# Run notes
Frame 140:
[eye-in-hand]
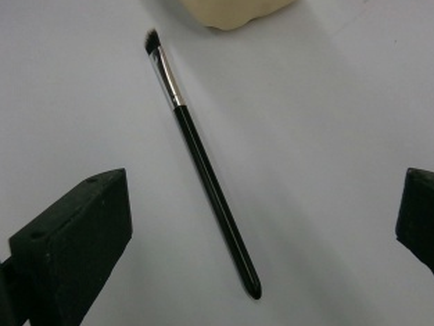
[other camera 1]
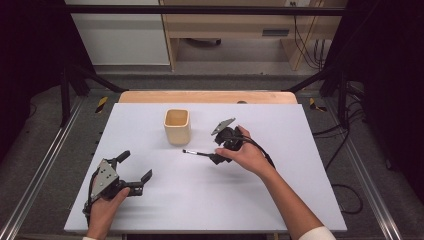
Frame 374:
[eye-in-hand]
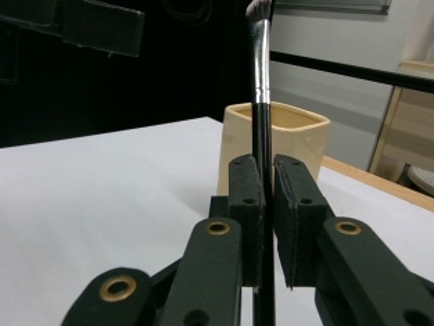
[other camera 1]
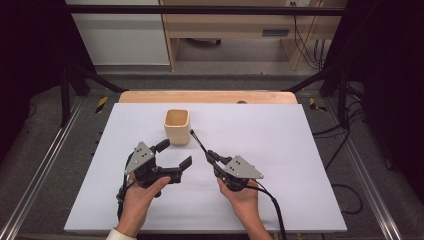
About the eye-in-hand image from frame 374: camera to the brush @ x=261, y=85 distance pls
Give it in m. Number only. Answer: 0.099
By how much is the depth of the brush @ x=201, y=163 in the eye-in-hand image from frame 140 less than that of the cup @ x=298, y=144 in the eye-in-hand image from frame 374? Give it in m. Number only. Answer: 0.092
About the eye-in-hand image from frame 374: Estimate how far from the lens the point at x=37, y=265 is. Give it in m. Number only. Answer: 0.236
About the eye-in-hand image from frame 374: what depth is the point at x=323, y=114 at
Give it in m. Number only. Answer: 1.521
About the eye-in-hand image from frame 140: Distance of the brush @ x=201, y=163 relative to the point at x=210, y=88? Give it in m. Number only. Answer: 0.046
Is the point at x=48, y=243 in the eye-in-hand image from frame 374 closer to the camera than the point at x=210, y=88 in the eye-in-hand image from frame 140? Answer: nope
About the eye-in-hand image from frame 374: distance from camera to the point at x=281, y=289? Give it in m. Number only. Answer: 0.229
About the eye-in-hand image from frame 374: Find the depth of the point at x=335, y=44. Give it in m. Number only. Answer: 1.380
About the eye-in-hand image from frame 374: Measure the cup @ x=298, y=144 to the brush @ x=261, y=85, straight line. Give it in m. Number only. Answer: 0.159
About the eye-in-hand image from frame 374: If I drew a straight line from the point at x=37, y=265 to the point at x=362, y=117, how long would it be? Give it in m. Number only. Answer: 1.438
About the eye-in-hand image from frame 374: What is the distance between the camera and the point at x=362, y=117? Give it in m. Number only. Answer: 1.377
